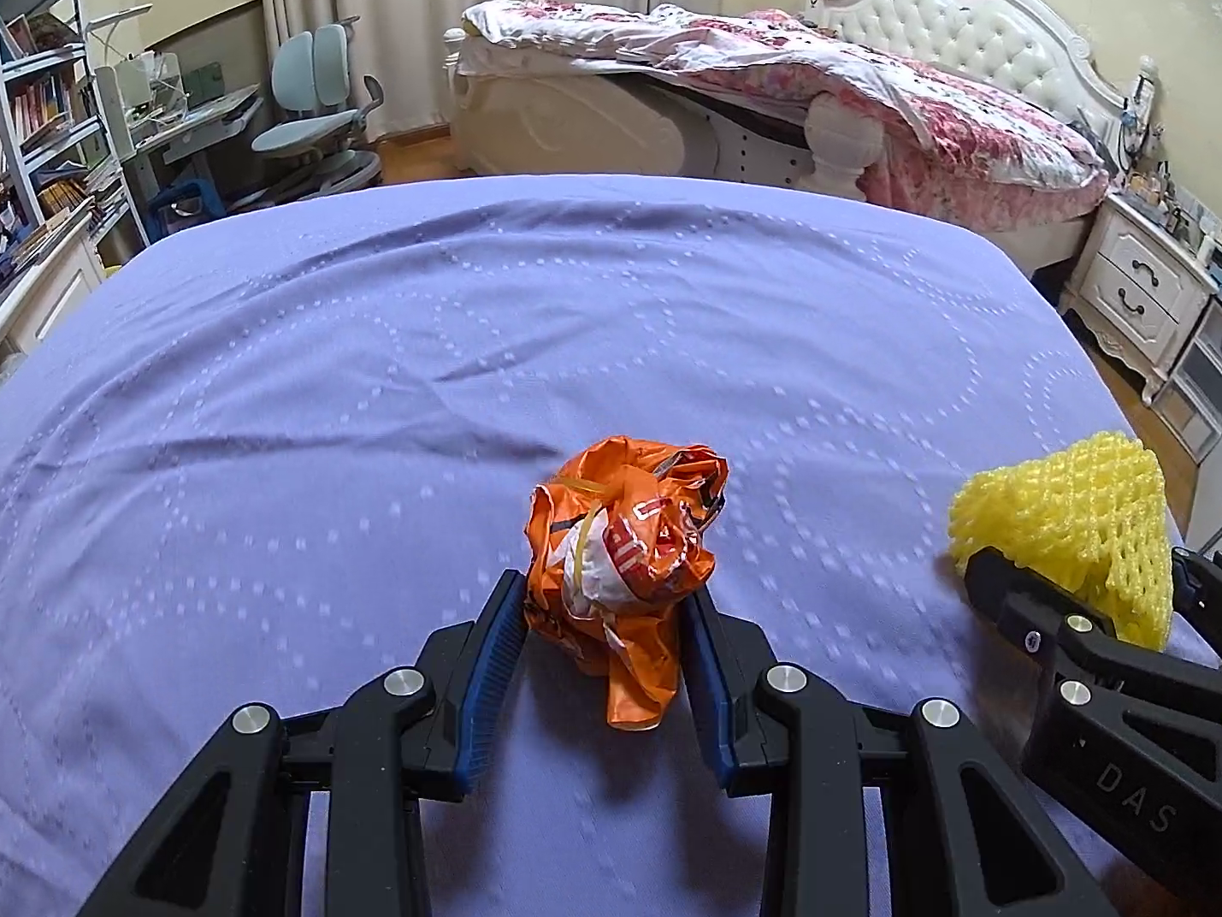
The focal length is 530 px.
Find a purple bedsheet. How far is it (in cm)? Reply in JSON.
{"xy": [421, 357], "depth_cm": 19.6}
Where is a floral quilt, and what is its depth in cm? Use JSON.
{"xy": [848, 75], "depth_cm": 37.3}
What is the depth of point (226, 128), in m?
1.19
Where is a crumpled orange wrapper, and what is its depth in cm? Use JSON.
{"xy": [626, 546], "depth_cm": 9.1}
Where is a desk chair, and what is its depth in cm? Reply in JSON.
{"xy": [327, 101], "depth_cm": 163.2}
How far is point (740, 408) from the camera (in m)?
0.18
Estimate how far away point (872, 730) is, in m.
0.07
